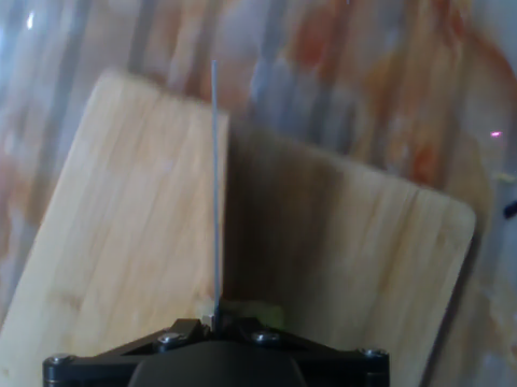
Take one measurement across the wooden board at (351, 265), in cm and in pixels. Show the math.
Actual size ≈ 13.5 cm
Endpoints: (227, 221), (448, 300)
Apparent size = sqrt((448 - 227)^2 + (300 - 221)^2) = 235 px
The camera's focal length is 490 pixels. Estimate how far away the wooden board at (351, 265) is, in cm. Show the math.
Depth = focal length * actual size / apparent size = 490 * 13.5 / 235 = 28.1 cm
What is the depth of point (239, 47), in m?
0.303
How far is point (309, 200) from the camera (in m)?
0.284
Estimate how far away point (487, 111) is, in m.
0.300
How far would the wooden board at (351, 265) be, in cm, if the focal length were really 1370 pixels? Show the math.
Depth = focal length * actual size / apparent size = 1370 * 13.5 / 235 = 78.7 cm
